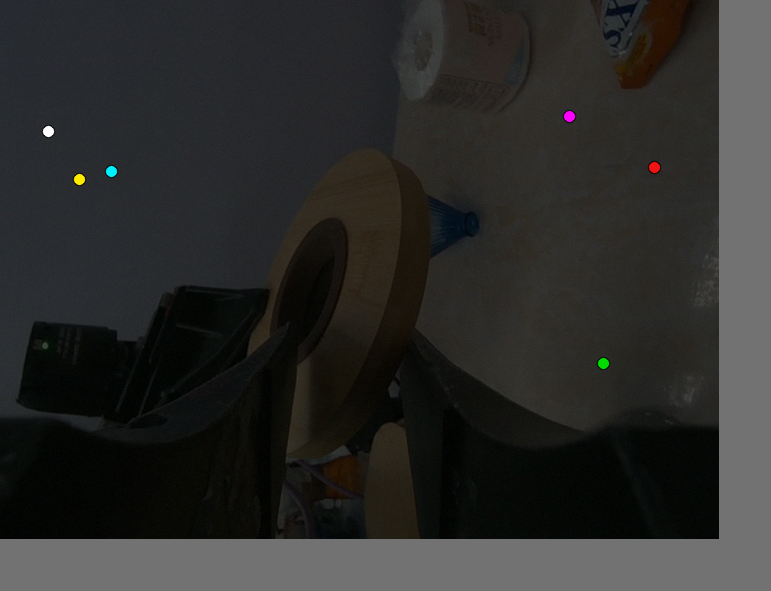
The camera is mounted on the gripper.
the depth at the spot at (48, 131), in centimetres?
64.7 cm
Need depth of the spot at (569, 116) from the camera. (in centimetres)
42.6 cm
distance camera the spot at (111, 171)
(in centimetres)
69.0 cm
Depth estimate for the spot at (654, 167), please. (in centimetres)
34.8 cm
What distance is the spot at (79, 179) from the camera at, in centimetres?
67.7 cm
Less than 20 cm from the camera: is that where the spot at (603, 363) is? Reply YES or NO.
NO
